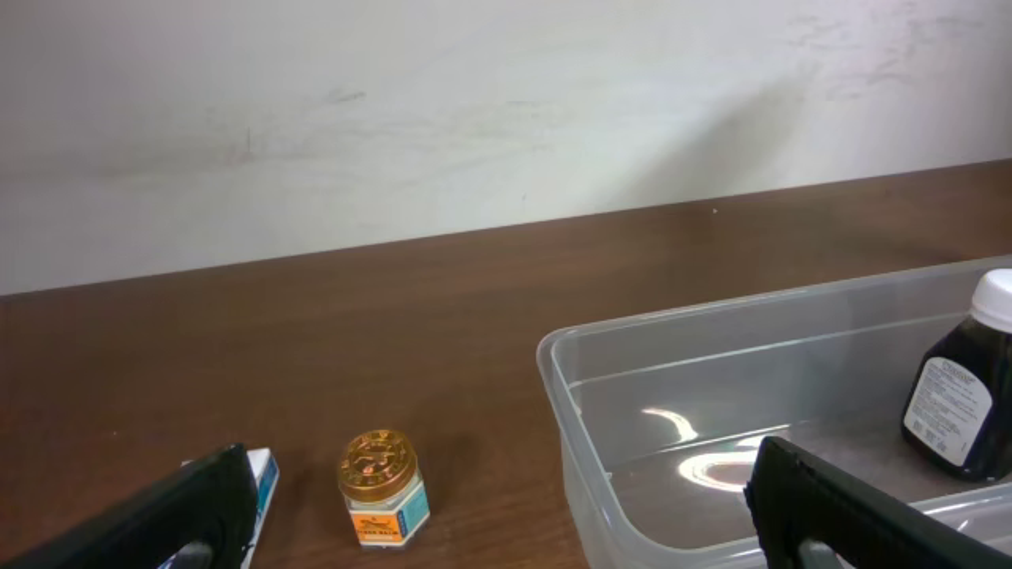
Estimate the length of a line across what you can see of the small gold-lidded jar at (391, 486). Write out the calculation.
Real span: about 3.7 cm
Endpoints: (345, 498), (420, 480)
Apparent span = sqrt((420 - 345)^2 + (498 - 480)^2) = 77 px
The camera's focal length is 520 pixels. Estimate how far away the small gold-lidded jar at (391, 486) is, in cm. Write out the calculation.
Distance = focal length * real span / apparent span = 520 * 3.7 / 77 = 25.0 cm
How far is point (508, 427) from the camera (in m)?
0.339
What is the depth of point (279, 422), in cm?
35.7
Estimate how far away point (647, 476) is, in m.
0.296
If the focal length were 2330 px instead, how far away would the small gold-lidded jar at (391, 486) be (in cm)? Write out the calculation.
Distance = focal length * real span / apparent span = 2330 * 3.7 / 77 = 112.0 cm
